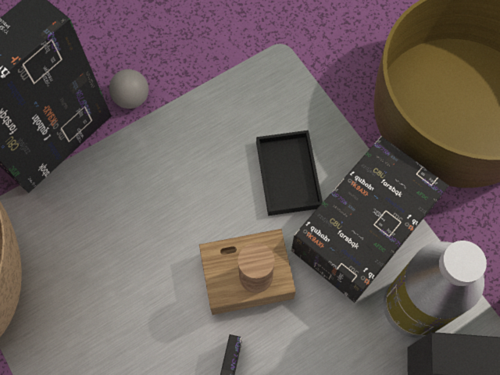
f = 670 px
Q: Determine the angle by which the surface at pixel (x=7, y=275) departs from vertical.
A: Approximately 5°.
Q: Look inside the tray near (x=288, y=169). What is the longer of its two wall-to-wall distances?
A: Approximately 7cm.
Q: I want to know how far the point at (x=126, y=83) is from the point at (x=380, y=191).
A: Approximately 27cm.
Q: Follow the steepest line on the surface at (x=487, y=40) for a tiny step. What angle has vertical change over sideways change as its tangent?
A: Approximately 83°.
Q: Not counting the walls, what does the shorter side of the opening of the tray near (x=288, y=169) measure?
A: Approximately 5cm.
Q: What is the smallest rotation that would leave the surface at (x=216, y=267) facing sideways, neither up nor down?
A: Approximately 90°.
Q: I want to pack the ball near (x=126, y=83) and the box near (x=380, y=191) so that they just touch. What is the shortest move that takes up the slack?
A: Approximately 21cm.
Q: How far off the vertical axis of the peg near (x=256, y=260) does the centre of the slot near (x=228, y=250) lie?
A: Approximately 3cm.
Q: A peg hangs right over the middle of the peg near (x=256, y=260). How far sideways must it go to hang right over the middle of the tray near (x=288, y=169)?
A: Approximately 12cm.
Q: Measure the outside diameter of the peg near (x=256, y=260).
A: Approximately 3cm.
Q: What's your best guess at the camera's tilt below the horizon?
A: Approximately 69°.
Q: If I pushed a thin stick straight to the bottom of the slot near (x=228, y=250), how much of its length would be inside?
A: Approximately 1cm.
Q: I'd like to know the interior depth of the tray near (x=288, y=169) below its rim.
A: Approximately 1cm.
